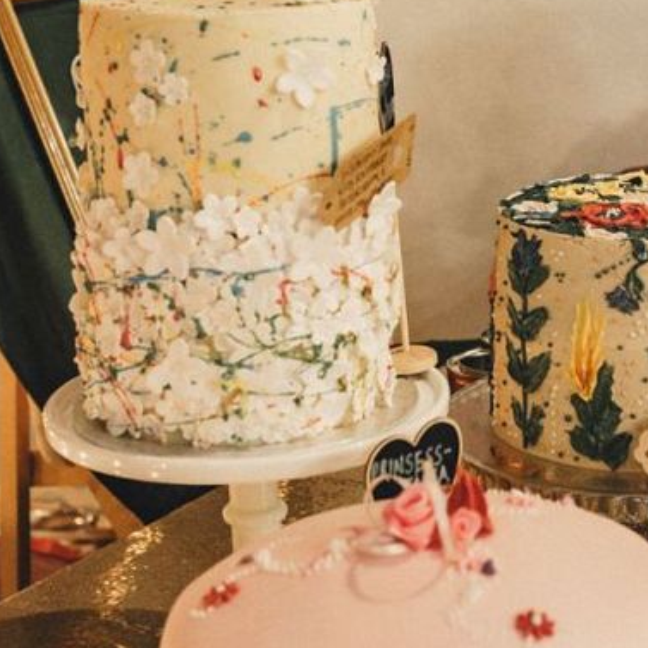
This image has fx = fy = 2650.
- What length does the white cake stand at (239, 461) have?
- Approximately 0.22 metres.
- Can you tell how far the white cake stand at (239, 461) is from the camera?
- Approximately 1.50 metres.
